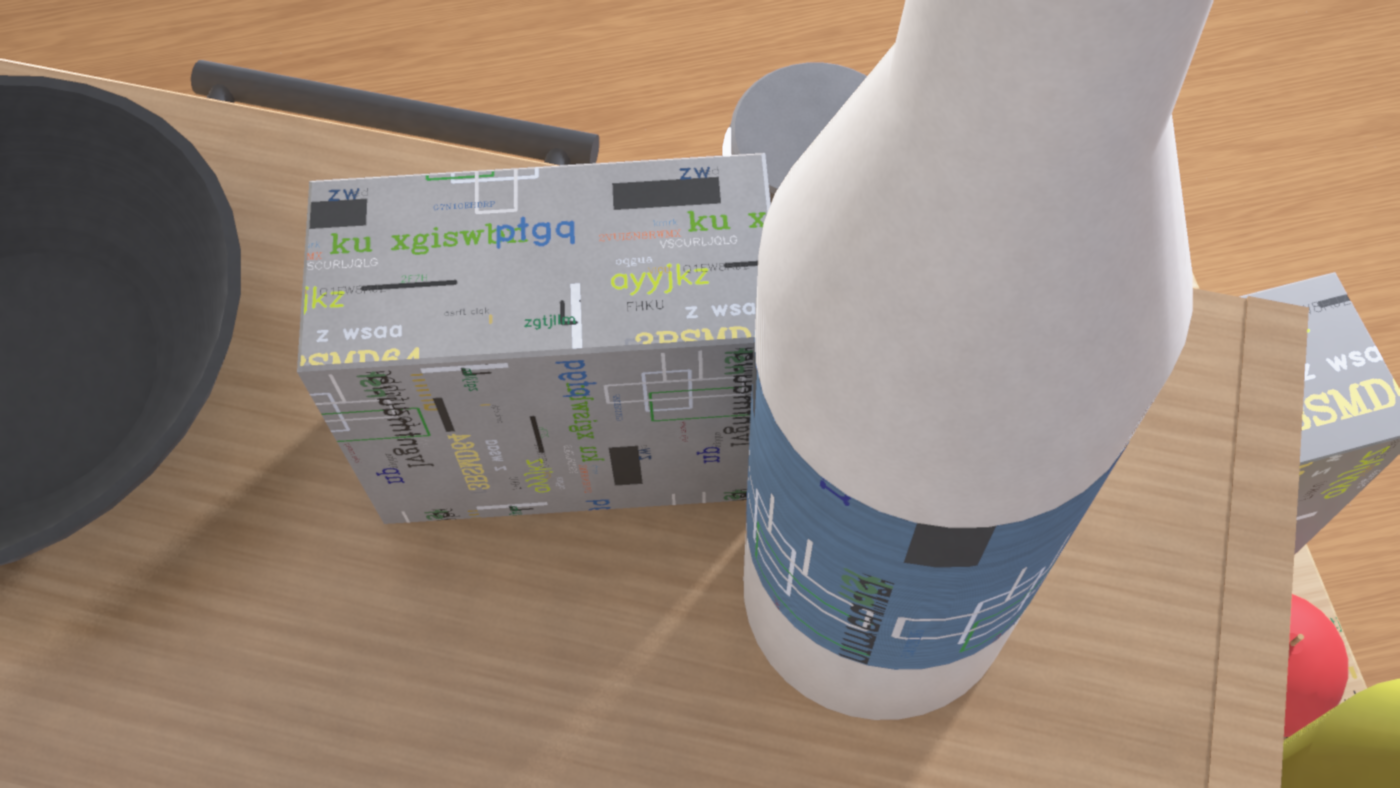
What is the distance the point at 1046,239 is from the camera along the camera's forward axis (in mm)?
162

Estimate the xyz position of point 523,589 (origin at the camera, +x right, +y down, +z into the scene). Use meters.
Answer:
(-0.040, 0.044, 0.326)

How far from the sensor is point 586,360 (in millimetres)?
267

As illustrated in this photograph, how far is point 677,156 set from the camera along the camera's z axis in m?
1.940

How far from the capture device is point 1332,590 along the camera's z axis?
166.1 centimetres

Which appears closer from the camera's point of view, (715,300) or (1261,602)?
(715,300)

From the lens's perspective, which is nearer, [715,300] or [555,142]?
[715,300]

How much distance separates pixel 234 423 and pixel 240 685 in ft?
0.211

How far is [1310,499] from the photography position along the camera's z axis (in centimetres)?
57.5

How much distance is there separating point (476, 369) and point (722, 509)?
8.7 cm

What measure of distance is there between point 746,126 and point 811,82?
0.131ft

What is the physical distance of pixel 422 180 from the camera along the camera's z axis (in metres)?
0.281

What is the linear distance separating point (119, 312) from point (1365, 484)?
469 mm

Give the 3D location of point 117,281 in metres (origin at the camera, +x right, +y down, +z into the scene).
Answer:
(-0.144, -0.028, 0.358)

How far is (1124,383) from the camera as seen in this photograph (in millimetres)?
184

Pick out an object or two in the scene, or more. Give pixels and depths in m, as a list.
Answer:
- box (537, 334): 0.265 m

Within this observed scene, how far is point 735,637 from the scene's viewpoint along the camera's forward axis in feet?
1.050

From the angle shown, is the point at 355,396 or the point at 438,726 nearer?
the point at 355,396
